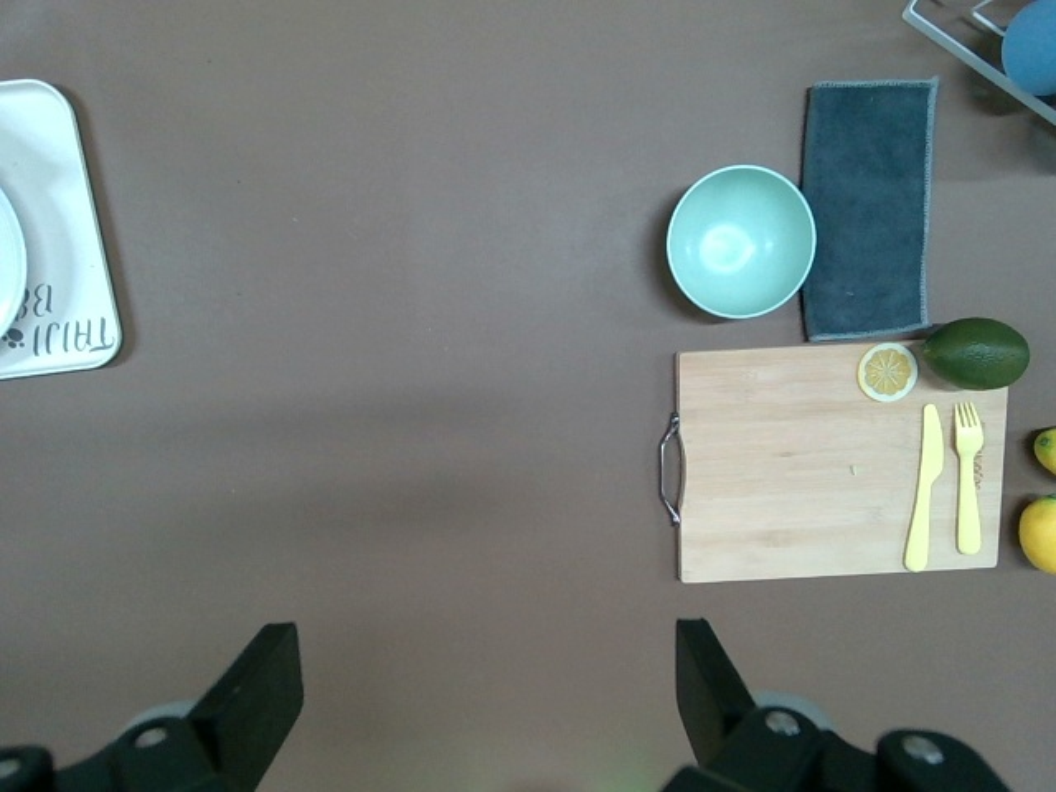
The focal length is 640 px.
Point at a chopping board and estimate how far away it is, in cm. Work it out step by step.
Position in the image: (801, 466)
Edge pixels: (683, 466), (1002, 453)
Apparent size = sqrt((1002 - 683)^2 + (466 - 453)^2) = 319 px
Physical size ≈ 32.4 cm
Depth = focal length * physical size / apparent size = 640 * 32.4 / 319 = 65.0 cm
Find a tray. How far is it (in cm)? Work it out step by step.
Position in the image: (68, 329)
Edge pixels: (61, 94), (61, 372)
Apparent size = 372 - 94 = 278 px
Physical size ≈ 25.7 cm
Depth = focal length * physical size / apparent size = 640 * 25.7 / 278 = 59.2 cm
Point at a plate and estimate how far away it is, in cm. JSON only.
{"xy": [12, 243], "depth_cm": 60.2}
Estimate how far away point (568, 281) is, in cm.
61.6
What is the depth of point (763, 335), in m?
0.626
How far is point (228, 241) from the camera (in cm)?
60.7
